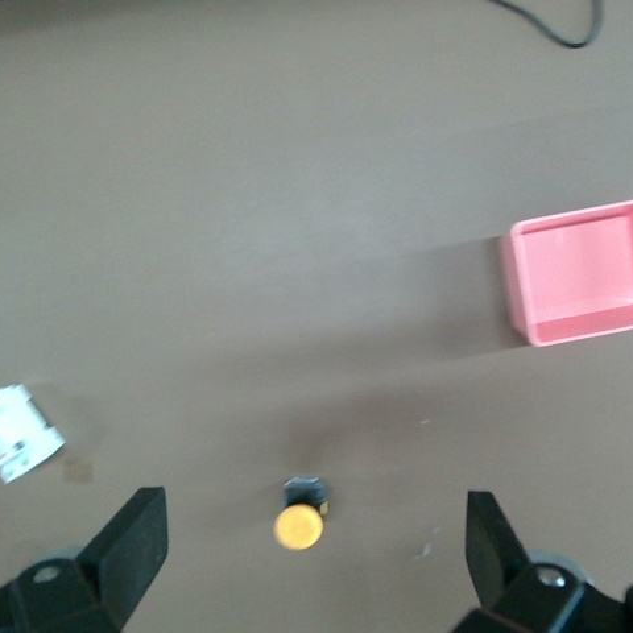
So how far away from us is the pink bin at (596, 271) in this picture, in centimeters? about 51 cm
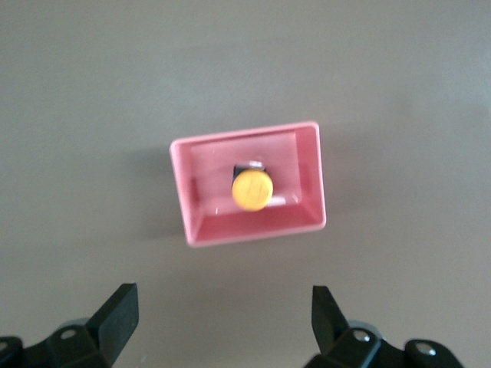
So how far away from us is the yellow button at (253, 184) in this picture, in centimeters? about 28 cm
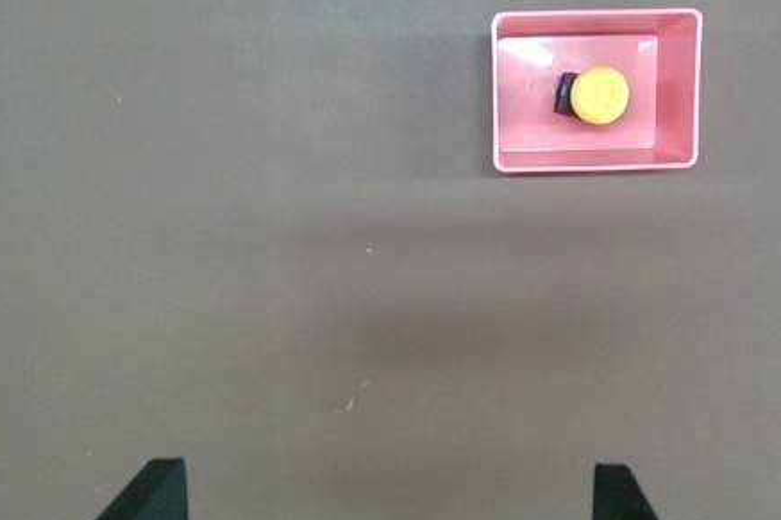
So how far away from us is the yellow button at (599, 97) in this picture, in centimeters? about 47 cm
